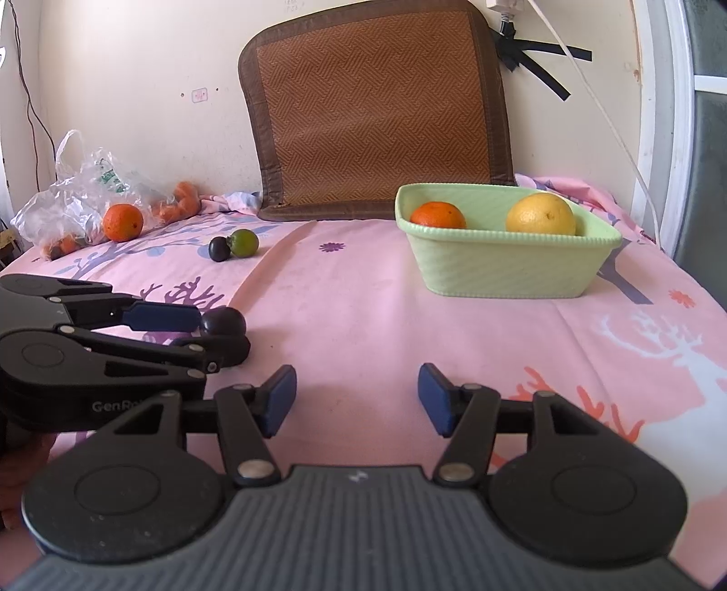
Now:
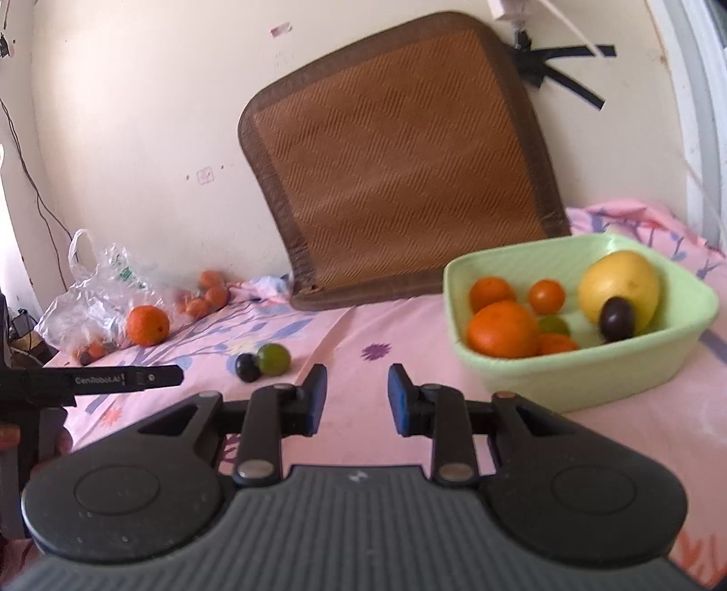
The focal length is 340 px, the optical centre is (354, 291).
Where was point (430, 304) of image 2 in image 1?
[383, 224]
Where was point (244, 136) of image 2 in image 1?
[244, 64]
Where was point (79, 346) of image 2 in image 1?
[52, 240]
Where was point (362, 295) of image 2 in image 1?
[325, 213]
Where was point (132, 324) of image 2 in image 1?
[109, 219]
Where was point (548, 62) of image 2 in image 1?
[526, 51]
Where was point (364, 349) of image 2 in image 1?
[322, 245]
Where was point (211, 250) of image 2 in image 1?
[190, 164]
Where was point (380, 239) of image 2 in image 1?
[347, 171]
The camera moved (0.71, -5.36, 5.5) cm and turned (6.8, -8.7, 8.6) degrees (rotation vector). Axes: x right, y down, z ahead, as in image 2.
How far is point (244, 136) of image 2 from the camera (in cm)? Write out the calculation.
Match in image 1: (244, 64)
Lens distortion: too large to triangulate
Depth by eye ~ 43.6 cm
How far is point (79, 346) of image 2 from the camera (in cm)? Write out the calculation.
Match in image 1: (52, 240)
Lens distortion: too large to triangulate
Depth by eye ~ 43.3 cm
